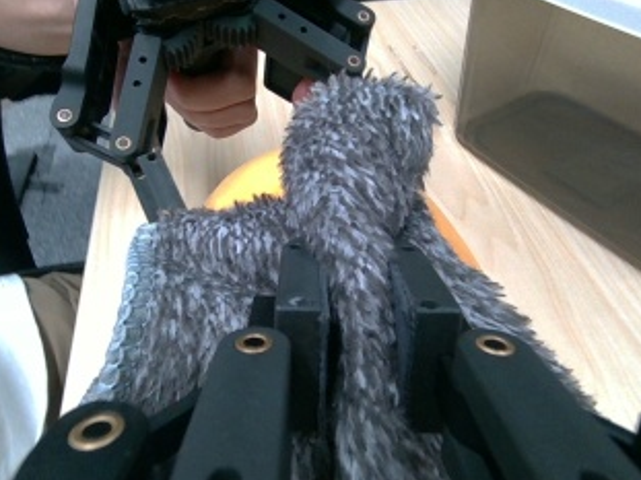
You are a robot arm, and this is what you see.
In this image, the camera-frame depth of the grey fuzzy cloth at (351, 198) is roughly 9.5 centimeters.
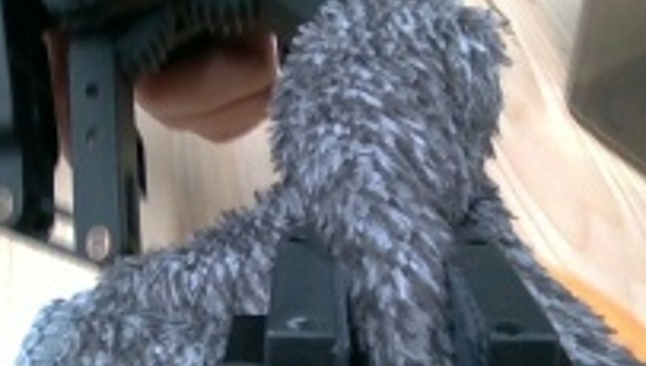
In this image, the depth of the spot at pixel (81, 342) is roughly 8.6 centimeters.
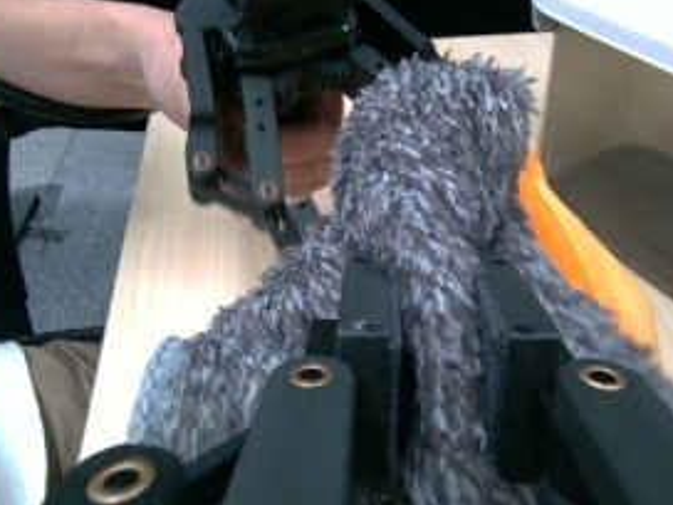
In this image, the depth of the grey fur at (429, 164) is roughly 9.8 centimeters.
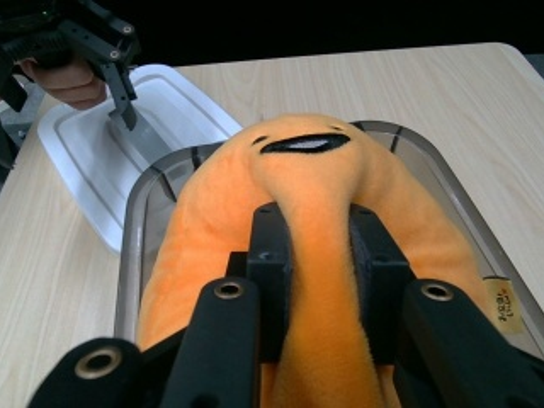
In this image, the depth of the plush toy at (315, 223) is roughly 9.0 centimeters.
